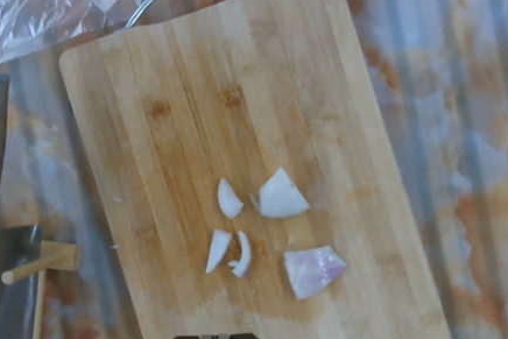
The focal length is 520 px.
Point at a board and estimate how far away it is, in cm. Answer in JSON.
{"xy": [221, 93], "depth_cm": 42.7}
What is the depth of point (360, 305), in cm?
42.3
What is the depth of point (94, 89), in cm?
43.7
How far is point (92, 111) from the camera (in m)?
0.438
